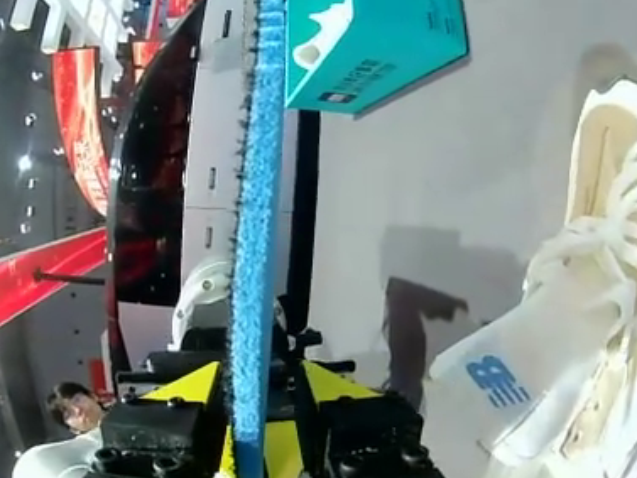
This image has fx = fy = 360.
(1) Would the spot at pixel (392,456) be farther from the viewpoint than the spot at pixel (83,44)? True or false?
Solution: False
(2) Straight-line distance, the spot at pixel (174,196) to the spot at pixel (70,269)? Measure in meters. Roughly is fine. Number only.
Solution: 5.1
(3) What's the camera's distance to the spot at pixel (31,83)? Measure in meters. Roughly is fine. Number only.
Solution: 4.6
(4) distance from camera to the spot at pixel (61,168)? Measure in meters. Roughly is fine. Number only.
Solution: 5.5
(5) Of the spot at pixel (90,53) and the spot at pixel (174,196), which is a longer way from the camera?
Solution: spot at pixel (90,53)
